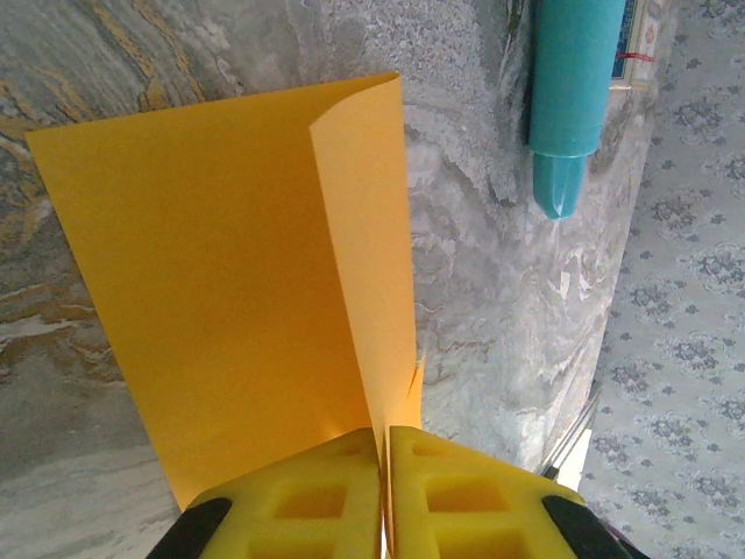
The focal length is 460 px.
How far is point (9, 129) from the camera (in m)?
0.069
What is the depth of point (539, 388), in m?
0.368
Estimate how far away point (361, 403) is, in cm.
12.6
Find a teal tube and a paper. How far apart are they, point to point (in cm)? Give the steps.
Teal tube: at (577, 29), depth ≈ 18.6 cm
Paper: at (236, 227), depth ≈ 9.4 cm
Gap in the image plane ≈ 14.4 cm
Depth gap = 18.6 - 9.4 = 9.2 cm
Total distance = √(gap in the image plane² + depth gap²) = √(14.4² + 9.2²) = 17.1 cm
